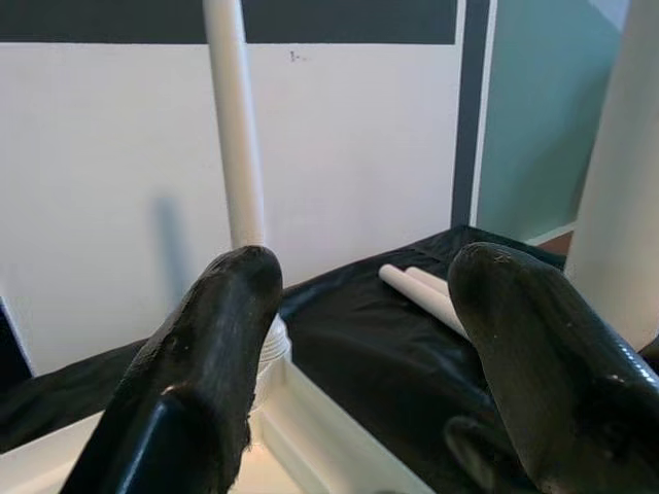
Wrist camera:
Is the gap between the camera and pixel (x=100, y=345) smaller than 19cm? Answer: no
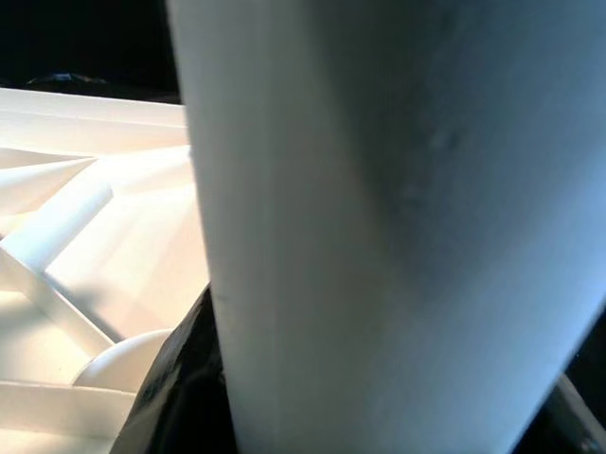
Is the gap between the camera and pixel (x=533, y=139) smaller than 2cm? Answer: no
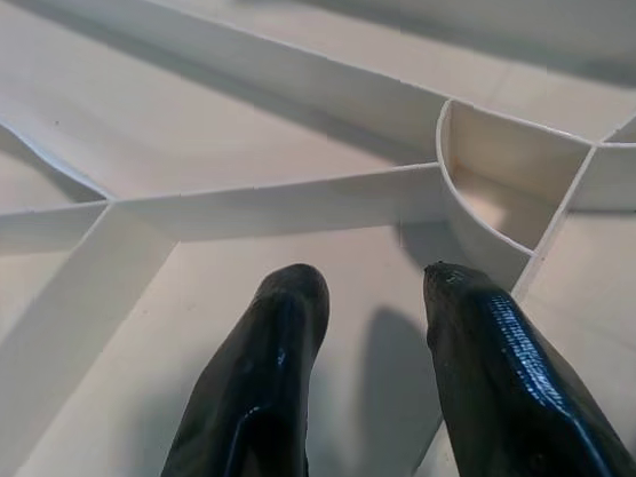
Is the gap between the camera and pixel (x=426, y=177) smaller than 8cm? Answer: no
